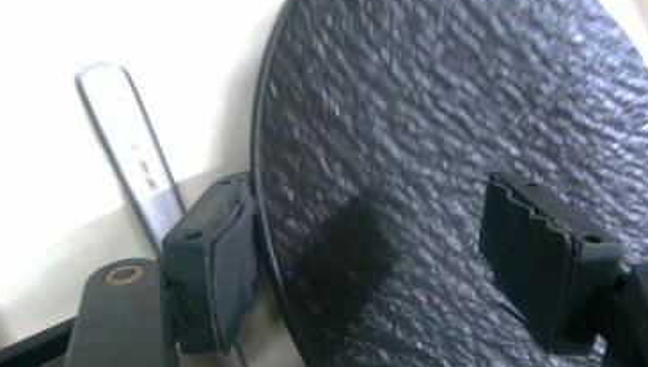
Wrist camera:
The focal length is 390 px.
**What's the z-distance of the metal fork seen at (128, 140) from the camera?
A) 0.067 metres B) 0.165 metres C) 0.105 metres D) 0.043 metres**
C)

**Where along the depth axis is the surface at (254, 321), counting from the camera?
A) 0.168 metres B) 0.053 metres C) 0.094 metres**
C)

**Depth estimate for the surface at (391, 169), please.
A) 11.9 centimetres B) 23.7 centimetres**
A)

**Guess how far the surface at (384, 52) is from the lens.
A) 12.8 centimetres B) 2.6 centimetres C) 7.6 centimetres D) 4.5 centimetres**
A)

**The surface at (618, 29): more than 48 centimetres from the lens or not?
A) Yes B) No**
B)

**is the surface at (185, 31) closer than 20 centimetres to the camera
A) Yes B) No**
A)

